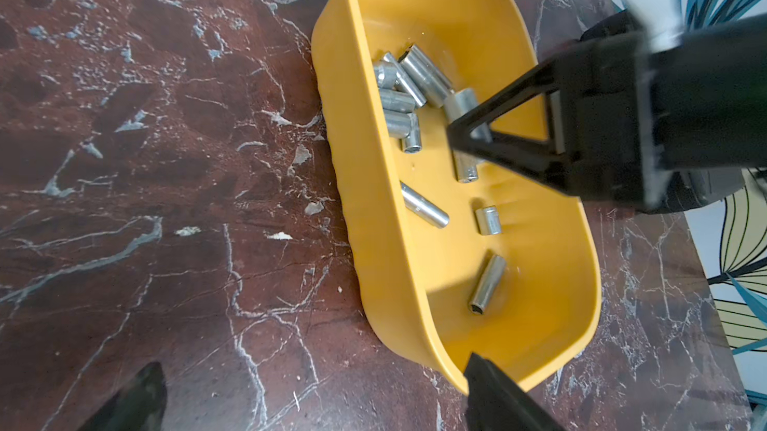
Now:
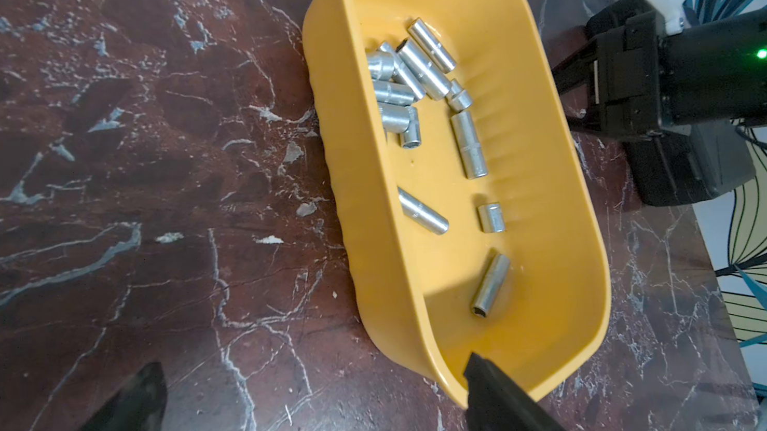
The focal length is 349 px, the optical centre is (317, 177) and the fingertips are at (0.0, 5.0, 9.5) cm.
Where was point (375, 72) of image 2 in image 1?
[379, 81]
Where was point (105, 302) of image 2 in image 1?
[129, 289]
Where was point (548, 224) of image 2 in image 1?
[542, 227]
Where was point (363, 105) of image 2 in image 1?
[368, 110]
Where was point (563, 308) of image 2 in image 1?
[556, 307]
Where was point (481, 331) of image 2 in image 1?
[478, 327]
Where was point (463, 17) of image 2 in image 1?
[462, 32]
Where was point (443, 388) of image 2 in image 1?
[443, 378]
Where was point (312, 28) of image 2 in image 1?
[321, 38]
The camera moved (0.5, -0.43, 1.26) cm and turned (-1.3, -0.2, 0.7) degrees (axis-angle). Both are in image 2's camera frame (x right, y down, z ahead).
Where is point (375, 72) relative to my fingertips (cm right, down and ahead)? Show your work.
Match in image 1: (379, 81)
Lens distortion: small
Without the rotation = (379, 81) rotated by (1.3, 0.2, -0.7) degrees = (379, 72)
Parallax in x = 379 - 375 = 4 px, too small to triangulate
Depth by eye: about 22.8 cm
Right of the camera: about 3.8 cm
Down from the camera: about -6.4 cm
Offset = (right, down, depth) - fingertips = (3.8, -6.4, 22.8) - (0.0, 5.0, 9.5) = (3.8, -11.4, 13.3) cm
Between the fingers? no
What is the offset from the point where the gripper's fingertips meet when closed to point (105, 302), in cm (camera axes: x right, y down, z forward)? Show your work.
Match in image 1: (129, 289)
Lens distortion: small
Without the rotation = (129, 289) rotated by (1.3, 0.2, -0.7) degrees = (133, 282)
Parallax in x = 133 - 105 = 28 px
Pixels from centre = 133 - 317 = -184 px
Depth = (focal length * move right - pixels from centre * move ahead) / parallax = (349 * 0.5 - (-184) * 1.26) / 28 = (174.5 - (-231.84)) / 28 = 406.34 / 28 = 14.5 cm
Right of the camera: about -8.9 cm
Down from the camera: about 4.9 cm
Offset = (right, down, depth) - fingertips = (-8.9, 4.9, 14.5) - (0.0, 5.0, 9.5) = (-8.9, -0.1, 5.0) cm
Between the fingers? no
